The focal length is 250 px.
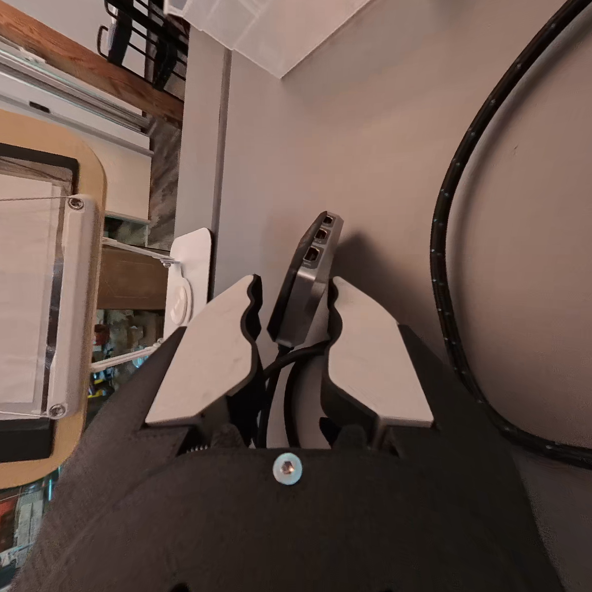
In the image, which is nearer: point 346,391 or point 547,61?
point 346,391

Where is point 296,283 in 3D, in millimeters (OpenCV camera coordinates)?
(0, -5, 102)

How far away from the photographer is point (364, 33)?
178 mm

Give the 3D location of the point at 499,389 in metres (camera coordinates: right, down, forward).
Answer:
(0.092, 0.042, 0.112)

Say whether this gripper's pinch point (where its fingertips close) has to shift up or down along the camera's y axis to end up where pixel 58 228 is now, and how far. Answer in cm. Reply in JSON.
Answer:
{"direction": "up", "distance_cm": 5.4}

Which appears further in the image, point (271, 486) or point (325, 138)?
point (325, 138)

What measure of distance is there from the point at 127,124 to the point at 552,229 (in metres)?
5.128

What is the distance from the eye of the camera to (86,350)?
243 millimetres

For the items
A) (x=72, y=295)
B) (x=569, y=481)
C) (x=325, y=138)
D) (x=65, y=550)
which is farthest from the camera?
(x=72, y=295)

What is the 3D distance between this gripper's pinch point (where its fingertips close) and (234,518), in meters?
0.112

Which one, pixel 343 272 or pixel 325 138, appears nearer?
pixel 343 272

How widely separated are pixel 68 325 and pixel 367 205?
275 mm

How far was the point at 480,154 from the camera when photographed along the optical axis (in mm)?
124

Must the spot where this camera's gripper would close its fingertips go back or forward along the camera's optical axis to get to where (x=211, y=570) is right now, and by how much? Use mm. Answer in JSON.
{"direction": "back", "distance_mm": 106}

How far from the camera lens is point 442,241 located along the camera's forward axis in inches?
4.67

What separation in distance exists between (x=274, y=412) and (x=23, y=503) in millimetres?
3804

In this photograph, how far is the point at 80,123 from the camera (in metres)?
2.921

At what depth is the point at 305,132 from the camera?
217mm

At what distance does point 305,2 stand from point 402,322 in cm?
23.2

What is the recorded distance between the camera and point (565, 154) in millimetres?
102

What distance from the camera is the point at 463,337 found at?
0.406 feet

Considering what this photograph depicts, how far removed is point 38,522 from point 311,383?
356.1 centimetres

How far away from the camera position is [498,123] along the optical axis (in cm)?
11.9

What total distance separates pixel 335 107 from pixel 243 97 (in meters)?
0.169

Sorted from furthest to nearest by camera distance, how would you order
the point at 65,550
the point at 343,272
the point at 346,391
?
the point at 343,272 → the point at 346,391 → the point at 65,550

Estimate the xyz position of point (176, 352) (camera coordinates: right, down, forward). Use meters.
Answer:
(-0.039, 0.018, 0.082)

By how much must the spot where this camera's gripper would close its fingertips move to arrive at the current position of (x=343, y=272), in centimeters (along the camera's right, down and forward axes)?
(3.5, -0.8, 3.5)
